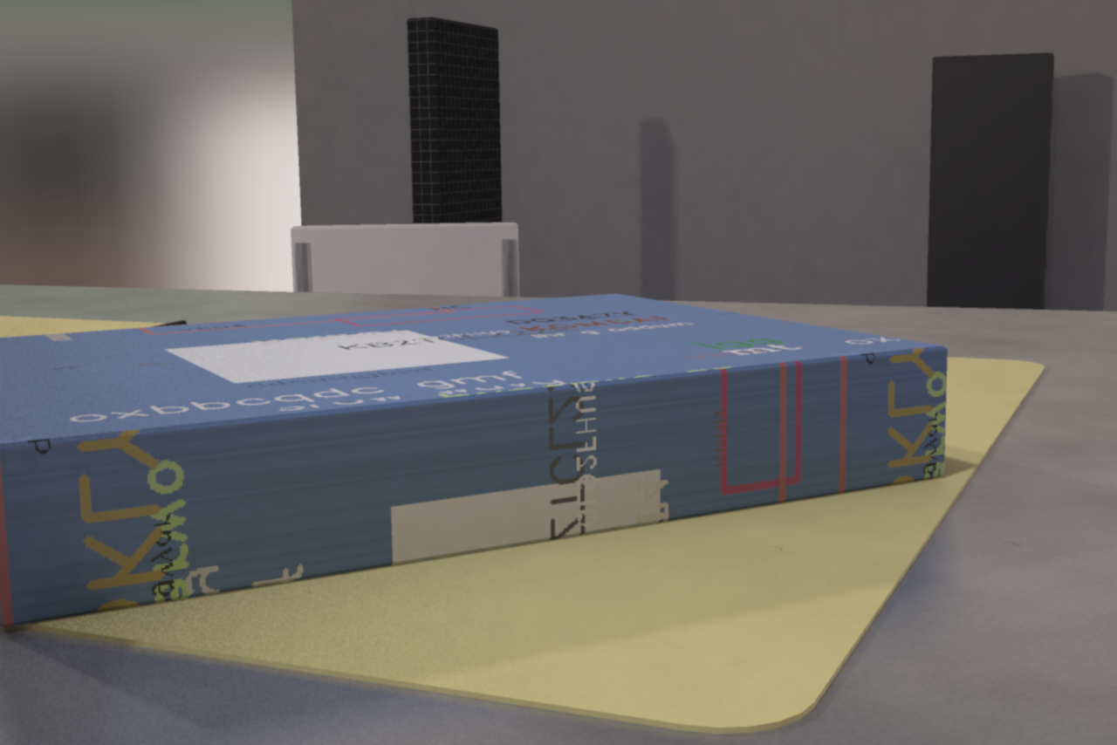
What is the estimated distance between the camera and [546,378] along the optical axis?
0.303 metres

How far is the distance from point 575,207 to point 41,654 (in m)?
4.847

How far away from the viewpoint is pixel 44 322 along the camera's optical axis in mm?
694

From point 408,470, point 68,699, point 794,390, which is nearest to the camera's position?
point 68,699

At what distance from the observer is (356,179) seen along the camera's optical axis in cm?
584.9

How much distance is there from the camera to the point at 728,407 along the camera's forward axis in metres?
0.314

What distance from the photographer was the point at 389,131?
223.29 inches

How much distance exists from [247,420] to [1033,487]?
18.6cm

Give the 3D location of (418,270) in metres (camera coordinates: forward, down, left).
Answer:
(2.692, -0.189, 0.260)

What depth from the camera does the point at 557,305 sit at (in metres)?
0.440

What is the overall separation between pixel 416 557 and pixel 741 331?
126 mm

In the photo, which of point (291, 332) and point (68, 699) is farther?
point (291, 332)

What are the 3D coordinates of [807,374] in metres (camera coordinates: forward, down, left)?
(0.323, 0.000, -0.056)

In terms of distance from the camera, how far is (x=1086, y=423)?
0.415 m

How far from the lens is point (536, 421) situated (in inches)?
11.46

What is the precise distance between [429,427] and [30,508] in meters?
0.074

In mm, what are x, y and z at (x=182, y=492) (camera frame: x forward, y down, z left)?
(259, 21, 67)

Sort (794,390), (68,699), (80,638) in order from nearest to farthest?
(68,699)
(80,638)
(794,390)

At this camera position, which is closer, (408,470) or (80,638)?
(80,638)

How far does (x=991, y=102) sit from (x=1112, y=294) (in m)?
0.635

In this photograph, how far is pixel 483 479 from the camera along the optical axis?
0.287 m

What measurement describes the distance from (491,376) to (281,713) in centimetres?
11.1
